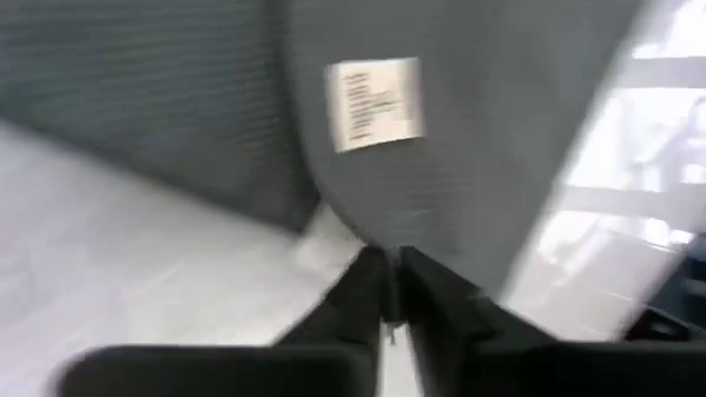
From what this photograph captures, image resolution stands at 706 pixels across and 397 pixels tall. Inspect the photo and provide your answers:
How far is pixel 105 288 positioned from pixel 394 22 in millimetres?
118

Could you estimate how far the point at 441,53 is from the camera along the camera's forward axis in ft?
0.45

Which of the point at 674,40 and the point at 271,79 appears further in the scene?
the point at 674,40

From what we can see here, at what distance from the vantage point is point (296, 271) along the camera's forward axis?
5.21 inches

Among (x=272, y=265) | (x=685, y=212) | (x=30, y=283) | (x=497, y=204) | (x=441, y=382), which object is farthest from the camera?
(x=685, y=212)

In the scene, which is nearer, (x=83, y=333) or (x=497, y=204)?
(x=83, y=333)

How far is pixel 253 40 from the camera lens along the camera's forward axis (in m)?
0.11

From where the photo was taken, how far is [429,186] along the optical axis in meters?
0.15

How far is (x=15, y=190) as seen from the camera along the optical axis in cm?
8.7

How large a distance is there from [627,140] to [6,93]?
0.28 metres

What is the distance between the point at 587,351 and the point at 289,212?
0.10m

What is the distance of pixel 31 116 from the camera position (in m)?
0.09

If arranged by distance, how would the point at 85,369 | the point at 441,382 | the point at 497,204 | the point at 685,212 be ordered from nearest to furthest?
1. the point at 85,369
2. the point at 441,382
3. the point at 497,204
4. the point at 685,212

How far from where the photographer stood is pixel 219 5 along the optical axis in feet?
0.33

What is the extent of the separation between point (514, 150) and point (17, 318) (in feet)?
0.59

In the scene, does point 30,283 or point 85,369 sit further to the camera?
point 30,283

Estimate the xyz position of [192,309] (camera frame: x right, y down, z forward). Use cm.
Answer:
(-4.9, 3.4, 11.7)

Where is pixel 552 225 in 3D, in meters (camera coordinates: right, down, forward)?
(0.109, 0.015, 0.209)

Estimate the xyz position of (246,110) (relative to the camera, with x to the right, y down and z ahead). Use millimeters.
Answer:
(-30, -25, 109)

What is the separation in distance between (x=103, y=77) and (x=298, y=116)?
0.167 feet

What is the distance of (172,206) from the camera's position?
4.17 inches

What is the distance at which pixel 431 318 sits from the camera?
0.233 ft

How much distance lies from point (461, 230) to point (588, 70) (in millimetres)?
108
